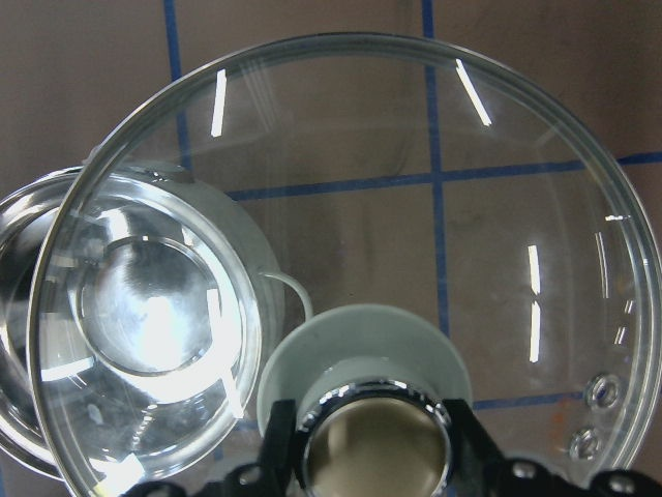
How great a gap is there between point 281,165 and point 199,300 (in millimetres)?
176

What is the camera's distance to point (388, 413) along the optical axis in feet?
0.413

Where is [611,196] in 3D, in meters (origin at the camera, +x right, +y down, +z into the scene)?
(0.103, -0.018, 0.179)

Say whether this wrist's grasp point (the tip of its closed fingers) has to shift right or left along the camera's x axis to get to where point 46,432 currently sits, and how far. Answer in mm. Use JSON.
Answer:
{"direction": "left", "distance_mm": 121}

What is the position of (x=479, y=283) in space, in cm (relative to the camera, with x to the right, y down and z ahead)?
(14.1, 3.8, 47.6)

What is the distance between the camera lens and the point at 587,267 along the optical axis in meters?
0.465

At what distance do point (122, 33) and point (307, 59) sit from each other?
36.4 centimetres

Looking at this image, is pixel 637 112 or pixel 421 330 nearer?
pixel 421 330

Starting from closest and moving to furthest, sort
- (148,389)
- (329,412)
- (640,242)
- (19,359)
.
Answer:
(329,412), (640,242), (148,389), (19,359)

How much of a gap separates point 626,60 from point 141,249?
46.2 centimetres

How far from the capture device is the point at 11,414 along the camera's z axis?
0.365 metres

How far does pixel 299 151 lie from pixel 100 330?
0.767 ft

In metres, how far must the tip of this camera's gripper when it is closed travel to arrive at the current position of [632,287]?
0.116

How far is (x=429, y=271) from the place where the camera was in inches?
18.72

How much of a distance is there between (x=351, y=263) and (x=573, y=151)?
12.20 inches

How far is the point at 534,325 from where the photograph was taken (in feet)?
1.565

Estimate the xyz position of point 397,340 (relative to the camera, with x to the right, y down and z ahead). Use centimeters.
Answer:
(1.9, 3.0, 14.9)

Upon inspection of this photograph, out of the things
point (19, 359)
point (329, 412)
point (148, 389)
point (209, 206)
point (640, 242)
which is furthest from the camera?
point (19, 359)

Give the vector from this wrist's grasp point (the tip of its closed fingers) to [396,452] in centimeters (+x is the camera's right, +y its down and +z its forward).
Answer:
(0.5, -0.6, -3.5)

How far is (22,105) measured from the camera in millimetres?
456

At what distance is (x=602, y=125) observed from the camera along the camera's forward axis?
45.9cm

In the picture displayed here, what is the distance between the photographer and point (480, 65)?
169 millimetres

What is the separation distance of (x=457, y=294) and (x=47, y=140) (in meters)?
0.428

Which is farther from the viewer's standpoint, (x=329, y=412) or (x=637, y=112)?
(x=637, y=112)

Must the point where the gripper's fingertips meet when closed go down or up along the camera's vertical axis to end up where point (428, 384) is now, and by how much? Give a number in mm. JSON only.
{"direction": "up", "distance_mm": 19}

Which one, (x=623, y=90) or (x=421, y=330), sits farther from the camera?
(x=623, y=90)

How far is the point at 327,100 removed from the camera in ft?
1.464
